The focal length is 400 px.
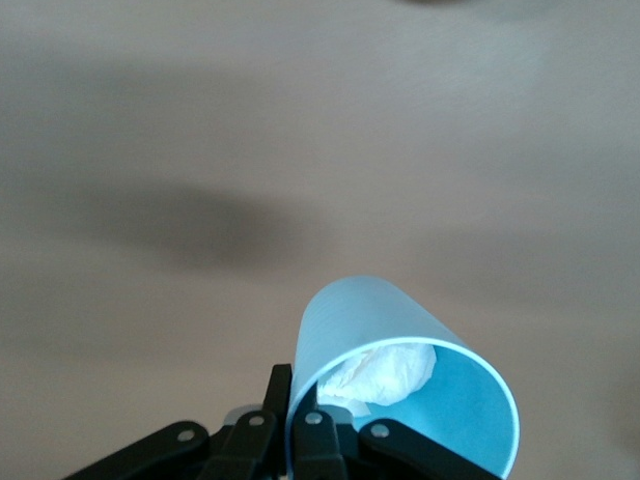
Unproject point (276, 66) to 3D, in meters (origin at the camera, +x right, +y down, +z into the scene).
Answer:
(-0.031, -0.123, 0.283)

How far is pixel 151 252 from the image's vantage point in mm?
335

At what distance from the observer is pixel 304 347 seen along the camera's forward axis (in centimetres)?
15.5

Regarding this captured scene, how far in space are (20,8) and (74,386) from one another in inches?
12.65

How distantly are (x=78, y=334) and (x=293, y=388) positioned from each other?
0.311 m

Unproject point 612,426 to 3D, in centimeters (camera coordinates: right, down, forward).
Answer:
(33.5, 21.4, 45.5)

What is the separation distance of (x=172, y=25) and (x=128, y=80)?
50 mm

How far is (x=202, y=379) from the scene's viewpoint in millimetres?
393

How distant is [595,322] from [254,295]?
0.334m

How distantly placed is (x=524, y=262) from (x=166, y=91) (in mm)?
328

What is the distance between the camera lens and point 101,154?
300 mm

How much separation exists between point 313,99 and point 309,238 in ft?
0.368

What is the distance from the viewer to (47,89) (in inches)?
11.00

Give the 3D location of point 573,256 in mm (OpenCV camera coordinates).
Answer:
(229, 15, 359)

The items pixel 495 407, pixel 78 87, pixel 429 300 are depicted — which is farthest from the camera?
pixel 429 300

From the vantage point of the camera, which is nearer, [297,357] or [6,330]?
[297,357]

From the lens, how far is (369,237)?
34.1 cm

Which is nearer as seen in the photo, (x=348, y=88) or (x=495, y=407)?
(x=495, y=407)

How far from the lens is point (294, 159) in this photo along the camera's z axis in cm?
31.1

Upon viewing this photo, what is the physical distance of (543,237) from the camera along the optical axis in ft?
1.148

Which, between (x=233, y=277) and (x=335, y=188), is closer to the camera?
(x=335, y=188)

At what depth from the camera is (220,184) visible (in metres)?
0.315

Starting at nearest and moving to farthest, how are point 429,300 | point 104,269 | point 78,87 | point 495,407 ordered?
1. point 495,407
2. point 78,87
3. point 104,269
4. point 429,300
